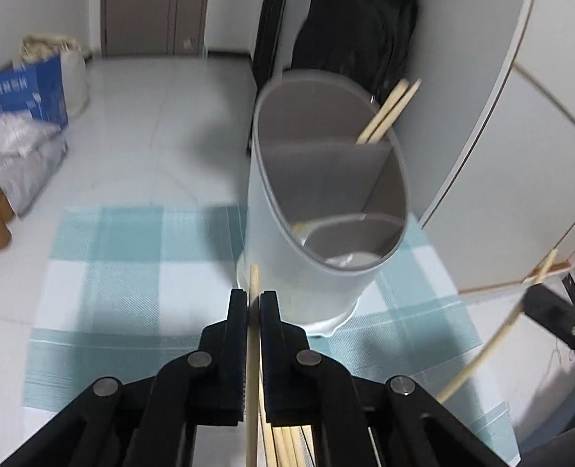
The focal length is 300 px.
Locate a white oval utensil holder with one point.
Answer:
[326,207]

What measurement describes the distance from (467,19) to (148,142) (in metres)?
1.18

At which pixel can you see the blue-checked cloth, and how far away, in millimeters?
(135,285), 256 millimeters

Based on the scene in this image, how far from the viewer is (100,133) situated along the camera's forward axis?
108.1 cm

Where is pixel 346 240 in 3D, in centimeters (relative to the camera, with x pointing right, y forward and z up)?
(4.2, 21.2, -0.5)

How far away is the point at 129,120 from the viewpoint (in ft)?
3.93

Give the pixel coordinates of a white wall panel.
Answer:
(544,139)

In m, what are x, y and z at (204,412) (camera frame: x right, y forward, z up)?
(-0.020, 0.066, -0.047)

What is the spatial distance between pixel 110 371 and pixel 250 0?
8.113ft

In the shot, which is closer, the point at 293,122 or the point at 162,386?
the point at 162,386

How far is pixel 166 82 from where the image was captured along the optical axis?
1.58 metres

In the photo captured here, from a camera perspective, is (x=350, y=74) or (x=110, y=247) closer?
(x=110, y=247)

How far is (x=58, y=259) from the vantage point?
24.4 cm

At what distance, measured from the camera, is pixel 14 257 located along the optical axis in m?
0.60

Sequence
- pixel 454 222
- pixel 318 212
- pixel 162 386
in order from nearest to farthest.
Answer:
1. pixel 162 386
2. pixel 318 212
3. pixel 454 222

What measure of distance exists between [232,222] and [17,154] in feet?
3.22

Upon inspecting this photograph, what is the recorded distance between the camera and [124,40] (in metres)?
1.76

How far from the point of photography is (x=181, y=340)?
0.769 feet

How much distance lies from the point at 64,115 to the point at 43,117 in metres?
0.21

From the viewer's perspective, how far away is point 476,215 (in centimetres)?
49.6
